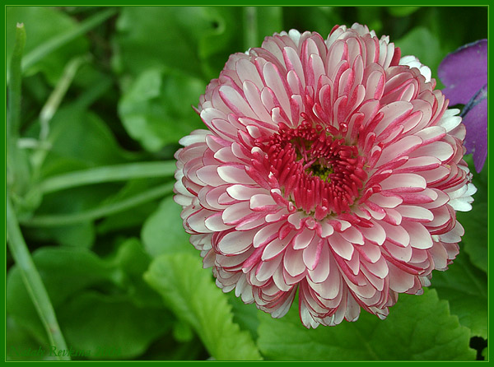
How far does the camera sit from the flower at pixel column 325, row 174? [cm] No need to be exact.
12 centimeters
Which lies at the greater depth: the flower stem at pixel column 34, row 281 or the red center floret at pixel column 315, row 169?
the flower stem
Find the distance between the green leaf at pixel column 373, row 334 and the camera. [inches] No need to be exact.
5 inches
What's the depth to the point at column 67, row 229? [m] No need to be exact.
0.17 meters
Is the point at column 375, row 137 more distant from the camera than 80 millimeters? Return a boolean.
true
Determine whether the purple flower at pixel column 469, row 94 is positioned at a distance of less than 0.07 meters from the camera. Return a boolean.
false
